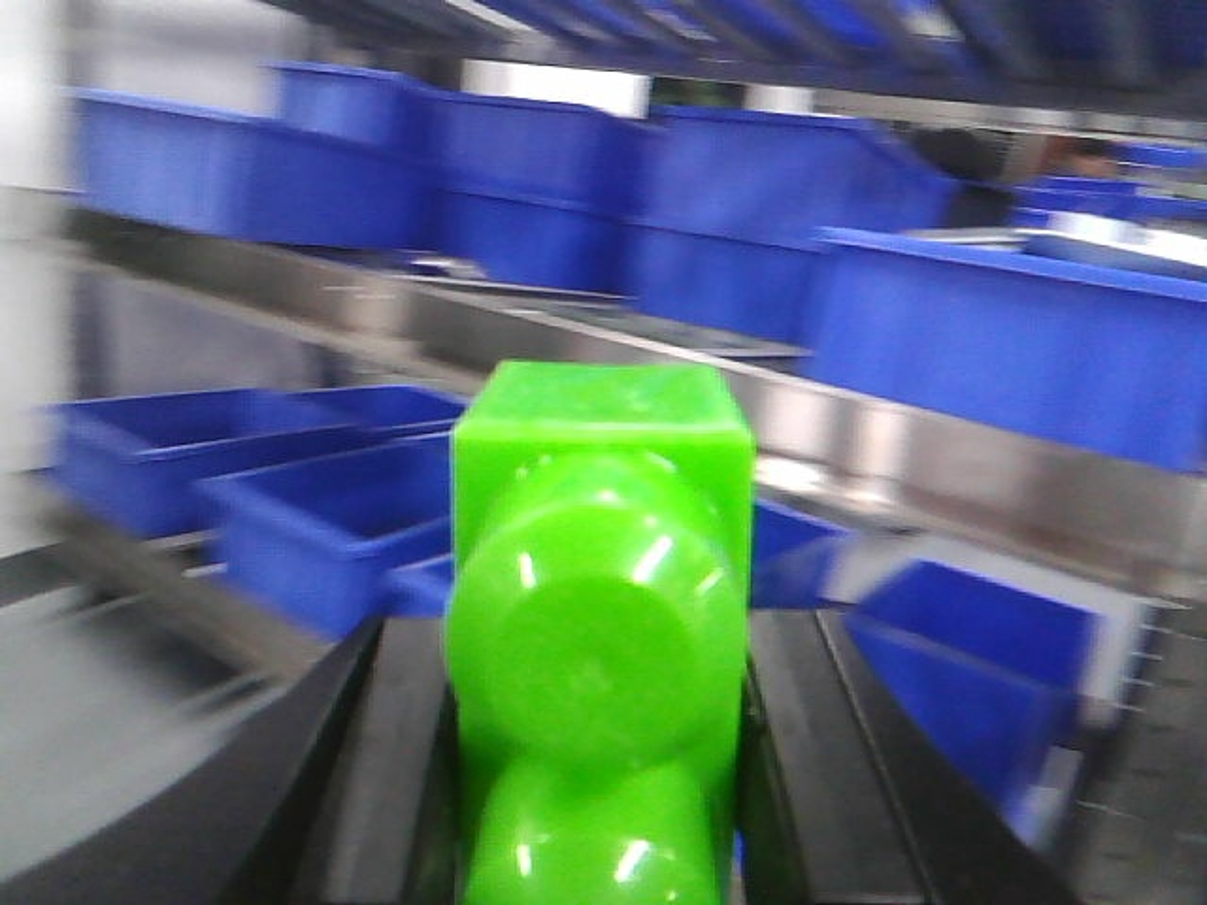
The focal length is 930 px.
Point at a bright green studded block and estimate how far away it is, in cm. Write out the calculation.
Location: (600, 547)
Endpoints: (445, 631), (747, 641)
Size in pixels = √((747 - 445)² + (641 - 631)²) = 302 px
Actual size ≈ 3.1 cm
Depth = focal length · actual size / size in pixels = 930 · 3.1 / 302 = 9.5 cm
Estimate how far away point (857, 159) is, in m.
1.245
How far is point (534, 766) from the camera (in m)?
0.096
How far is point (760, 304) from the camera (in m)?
1.089
